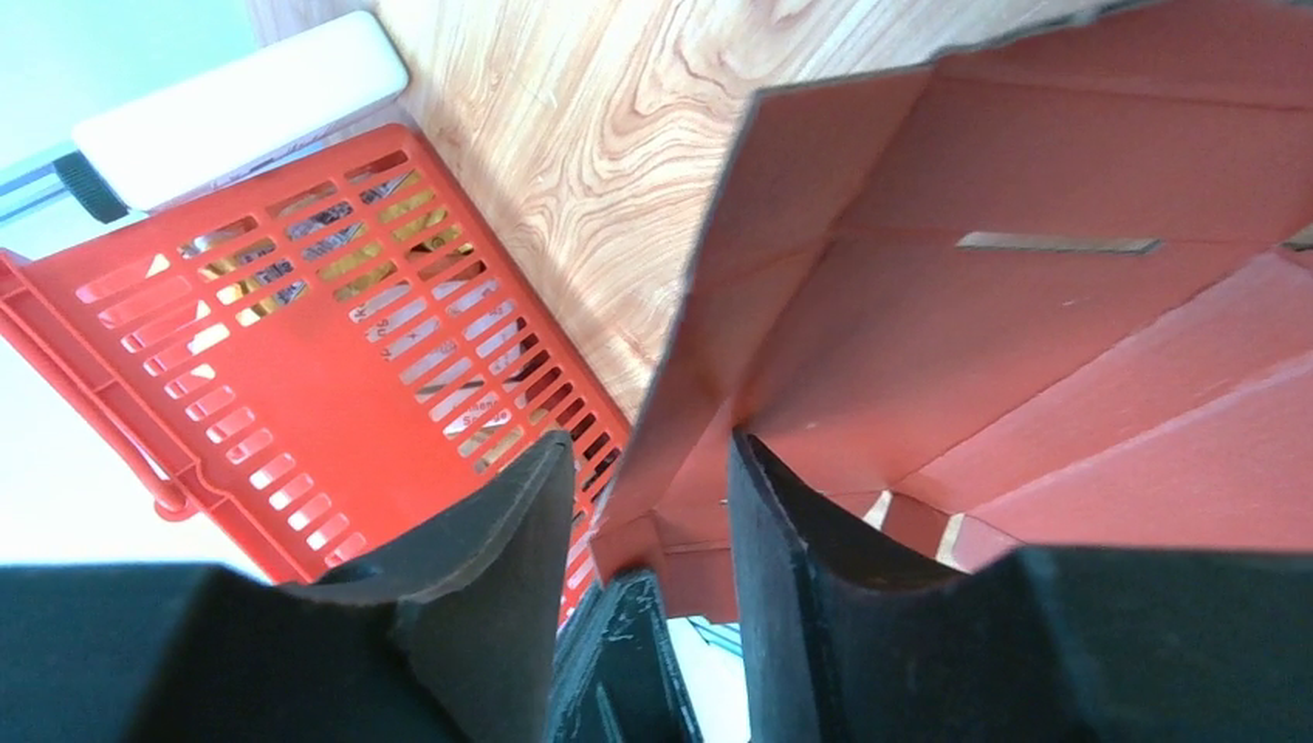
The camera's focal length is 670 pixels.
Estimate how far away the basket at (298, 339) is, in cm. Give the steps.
Real span ~ 24.7 cm
Opposite edges: (163, 516), (515, 266)
Span in the image = sqrt((515 - 163)**2 + (516 - 266)**2) = 432 px
Distance from the camera = focal length * real span / span in the image = 670 * 24.7 / 432 = 38.3 cm
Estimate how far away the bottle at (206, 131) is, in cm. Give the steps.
Real span ~ 17.8 cm
Opposite edges: (68, 188), (396, 55)
Span in the image = sqrt((396 - 68)**2 + (188 - 55)**2) = 354 px
Distance from the camera = focal length * real span / span in the image = 670 * 17.8 / 354 = 33.7 cm
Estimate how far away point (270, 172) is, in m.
0.383
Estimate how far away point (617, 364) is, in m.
0.447
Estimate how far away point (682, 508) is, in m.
0.190
